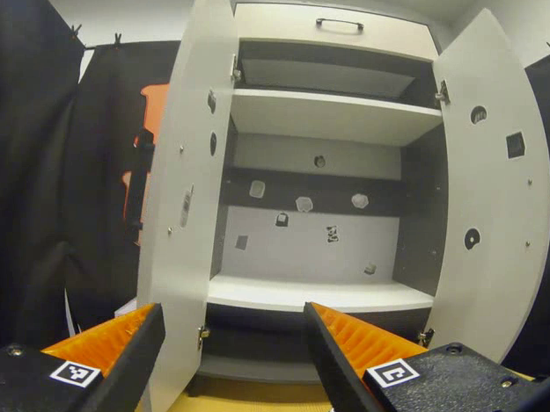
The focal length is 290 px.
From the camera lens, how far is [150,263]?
9.55 inches

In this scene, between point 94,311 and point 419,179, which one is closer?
point 419,179

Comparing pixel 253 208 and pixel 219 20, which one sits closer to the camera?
pixel 219 20

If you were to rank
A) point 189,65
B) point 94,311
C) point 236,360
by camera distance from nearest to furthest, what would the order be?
point 189,65, point 236,360, point 94,311

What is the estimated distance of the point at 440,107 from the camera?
53.1cm

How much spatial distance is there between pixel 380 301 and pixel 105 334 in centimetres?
55.2

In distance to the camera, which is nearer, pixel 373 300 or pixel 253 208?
pixel 373 300

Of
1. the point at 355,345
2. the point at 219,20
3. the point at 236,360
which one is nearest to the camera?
the point at 355,345

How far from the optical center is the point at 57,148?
74.7cm

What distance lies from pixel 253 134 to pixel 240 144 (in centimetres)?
4.9

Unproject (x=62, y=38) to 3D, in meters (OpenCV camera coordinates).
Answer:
(-0.793, -0.707, 0.650)

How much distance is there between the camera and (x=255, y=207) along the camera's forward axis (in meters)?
0.77

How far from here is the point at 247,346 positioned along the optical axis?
2.050 feet

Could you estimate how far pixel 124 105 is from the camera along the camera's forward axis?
872mm

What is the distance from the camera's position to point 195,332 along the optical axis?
16.73 inches

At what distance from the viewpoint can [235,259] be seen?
765 mm

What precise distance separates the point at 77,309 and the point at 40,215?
1.410ft

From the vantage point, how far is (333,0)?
1497 mm

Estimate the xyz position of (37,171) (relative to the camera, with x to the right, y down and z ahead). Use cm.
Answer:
(-76.2, -9.9, 66.5)

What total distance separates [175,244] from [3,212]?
0.69 meters

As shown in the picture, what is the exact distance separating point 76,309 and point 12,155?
667mm

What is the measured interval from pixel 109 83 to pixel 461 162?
1174 millimetres

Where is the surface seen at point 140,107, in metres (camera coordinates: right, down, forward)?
(-0.486, -0.400, 0.876)
